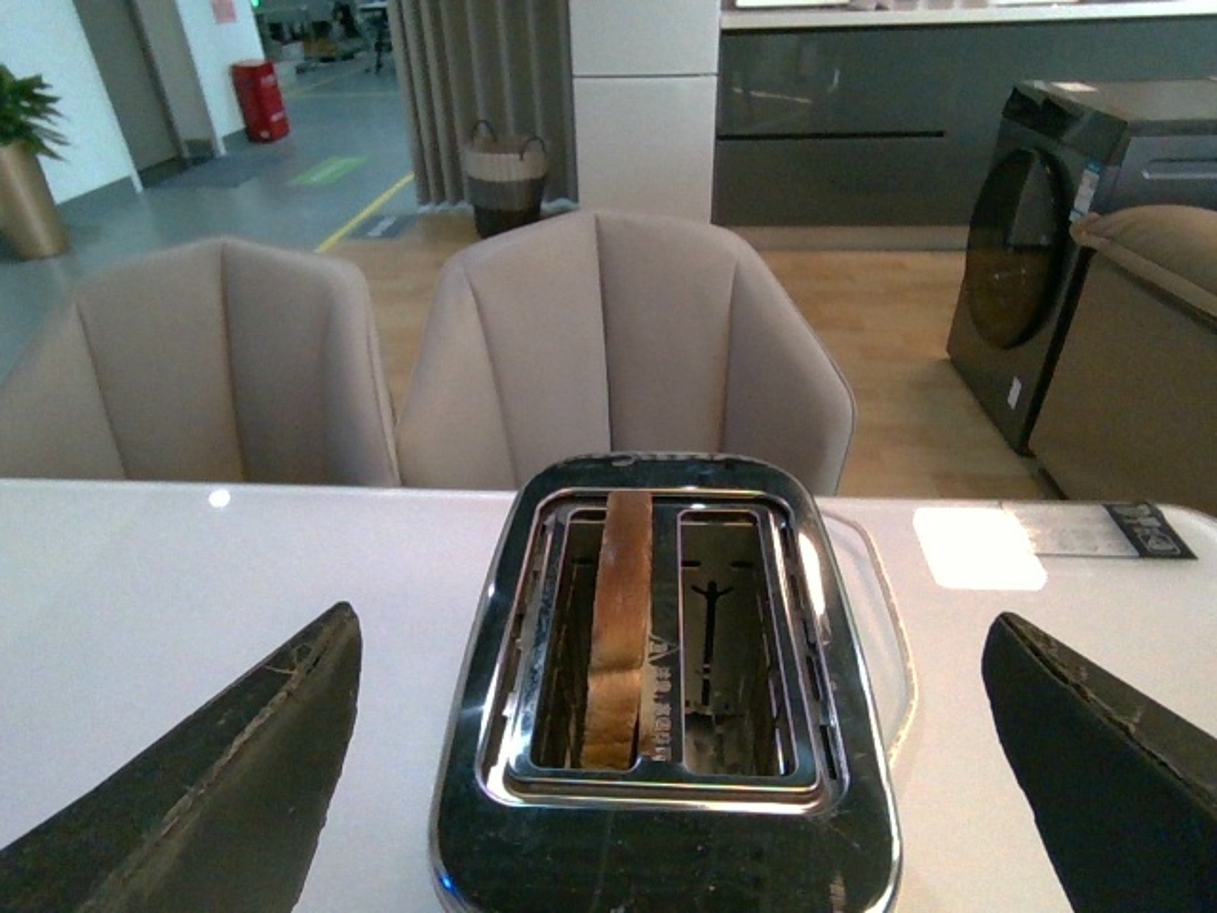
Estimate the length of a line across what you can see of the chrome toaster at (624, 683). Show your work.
True size ≈ 15.1 cm
Edges: (461, 683), (868, 683)
Size in the image = 868 − 461 = 407 px
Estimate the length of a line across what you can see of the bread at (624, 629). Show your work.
True size ≈ 2.0 cm
Edges: (591, 627), (648, 632)
Size in the image = √((648 − 591)² + (632 − 627)²) = 57 px
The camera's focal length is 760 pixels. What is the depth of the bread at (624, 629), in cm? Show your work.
Distance from the camera = focal length × true size ÷ size in the image = 760 × 2.0 ÷ 57 = 26.7 cm
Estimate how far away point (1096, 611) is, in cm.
57.2
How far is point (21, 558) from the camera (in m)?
0.659
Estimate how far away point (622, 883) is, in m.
0.219
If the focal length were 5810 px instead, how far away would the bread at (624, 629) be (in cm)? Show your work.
Distance from the camera = focal length × true size ÷ size in the image = 5810 × 2.0 ÷ 57 = 203.9 cm
